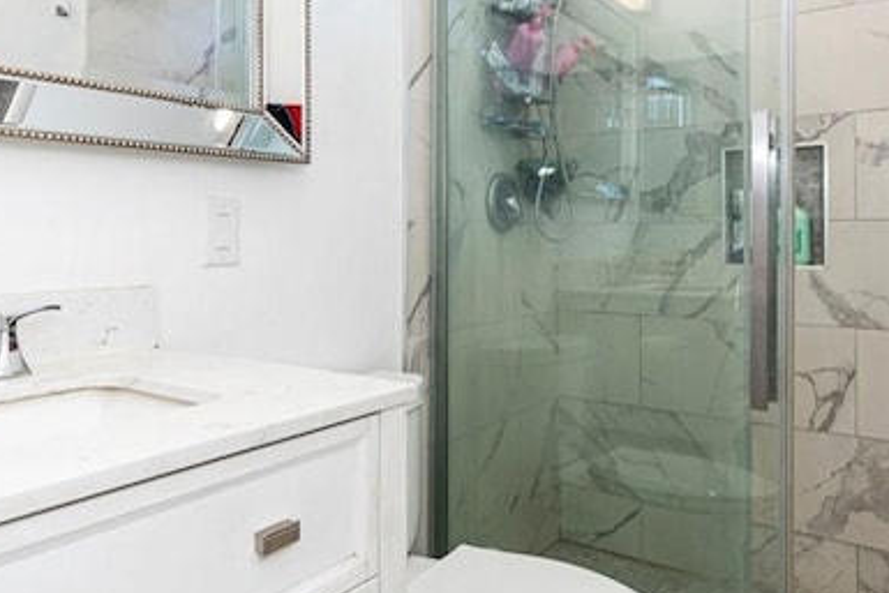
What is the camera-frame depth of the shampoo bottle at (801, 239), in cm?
231.2
